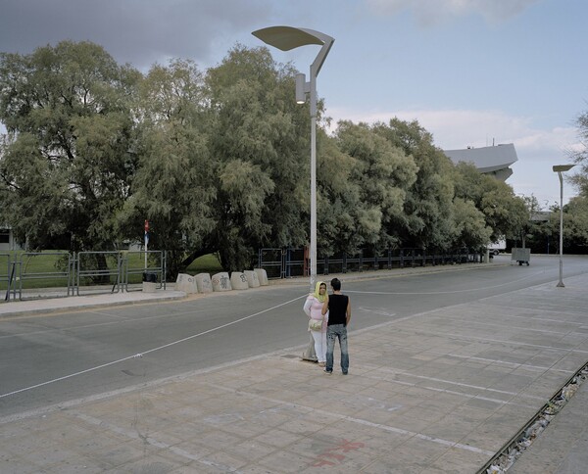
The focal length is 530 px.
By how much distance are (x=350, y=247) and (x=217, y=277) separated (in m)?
12.9

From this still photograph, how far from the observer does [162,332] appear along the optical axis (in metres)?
12.7

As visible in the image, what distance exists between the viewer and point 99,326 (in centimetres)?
1341

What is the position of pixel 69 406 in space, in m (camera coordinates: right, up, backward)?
(-2.90, -2.20, -6.79)

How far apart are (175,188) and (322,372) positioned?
55.1ft

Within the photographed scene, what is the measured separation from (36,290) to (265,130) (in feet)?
38.6

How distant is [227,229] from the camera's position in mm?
27344

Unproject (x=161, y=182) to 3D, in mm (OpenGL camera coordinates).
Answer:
(-5818, 2383, -23016)

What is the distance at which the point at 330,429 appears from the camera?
20.1 feet

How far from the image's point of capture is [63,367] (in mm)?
9023

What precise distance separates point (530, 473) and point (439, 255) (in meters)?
45.5

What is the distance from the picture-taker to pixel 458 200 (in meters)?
48.2

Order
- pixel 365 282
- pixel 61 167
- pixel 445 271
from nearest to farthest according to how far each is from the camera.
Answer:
pixel 61 167 → pixel 365 282 → pixel 445 271

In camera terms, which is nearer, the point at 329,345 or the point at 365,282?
the point at 329,345

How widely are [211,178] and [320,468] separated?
21.0m

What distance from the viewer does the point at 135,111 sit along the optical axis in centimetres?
2466

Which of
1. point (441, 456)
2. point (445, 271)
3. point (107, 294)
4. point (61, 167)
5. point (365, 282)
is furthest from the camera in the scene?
point (445, 271)

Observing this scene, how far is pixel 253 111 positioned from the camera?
81.3 feet

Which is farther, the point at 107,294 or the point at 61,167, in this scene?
the point at 61,167

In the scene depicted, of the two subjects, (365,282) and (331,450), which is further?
(365,282)

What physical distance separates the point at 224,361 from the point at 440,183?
117ft

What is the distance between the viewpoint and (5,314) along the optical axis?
14477 millimetres

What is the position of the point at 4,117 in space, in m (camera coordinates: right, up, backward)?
(-14.25, 5.91, -25.84)
